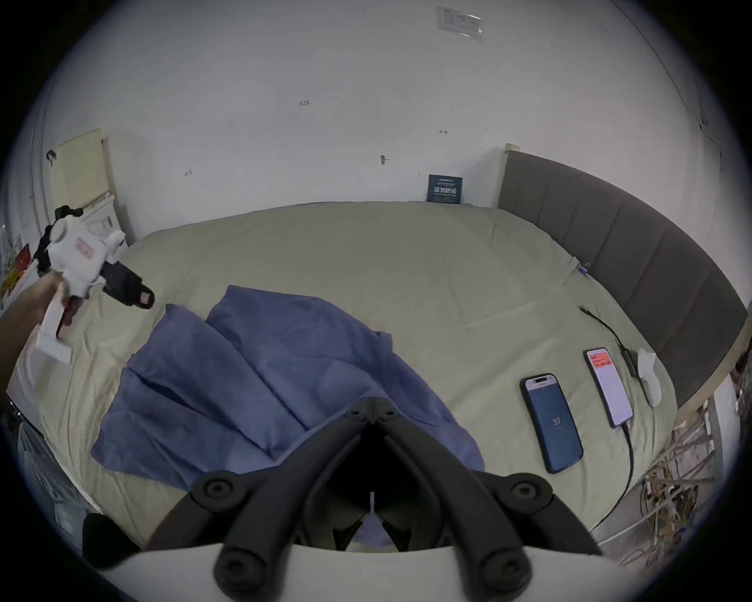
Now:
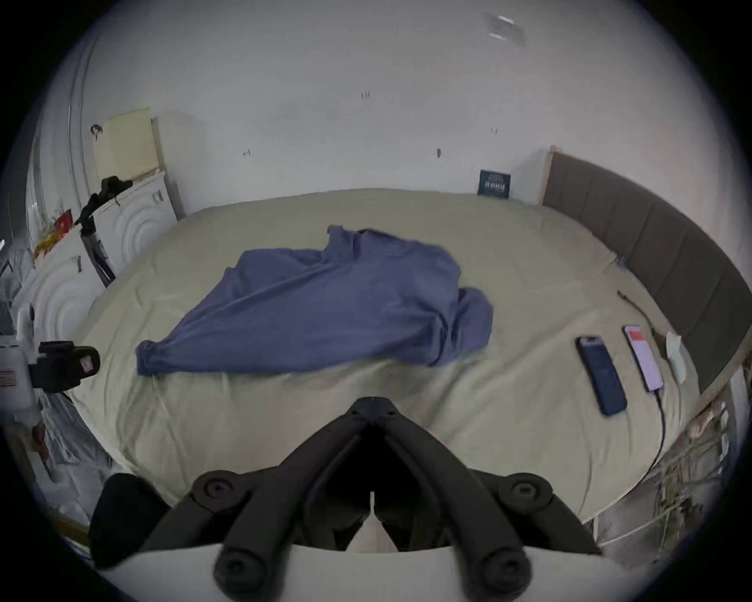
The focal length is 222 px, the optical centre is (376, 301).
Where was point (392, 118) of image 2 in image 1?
[332, 127]
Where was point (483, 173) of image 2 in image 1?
[432, 178]
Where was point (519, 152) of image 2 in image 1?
[472, 153]
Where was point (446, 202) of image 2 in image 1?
[388, 213]
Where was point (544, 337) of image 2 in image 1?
[477, 385]
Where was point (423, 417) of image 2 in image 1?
hidden
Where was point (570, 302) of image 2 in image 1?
[518, 331]
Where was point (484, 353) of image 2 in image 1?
hidden
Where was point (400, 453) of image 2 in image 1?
on the gripper
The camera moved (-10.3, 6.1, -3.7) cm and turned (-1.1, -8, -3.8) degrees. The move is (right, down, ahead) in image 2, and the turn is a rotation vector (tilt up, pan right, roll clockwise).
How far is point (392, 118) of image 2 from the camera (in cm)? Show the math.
Same point in image 1: (332, 127)
Lens distortion: too large to triangulate
Depth by eye ≈ 77.7 cm
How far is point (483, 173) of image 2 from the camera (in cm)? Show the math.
Same point in image 1: (432, 178)
Lens distortion: too large to triangulate
Depth by eye ≈ 90.4 cm
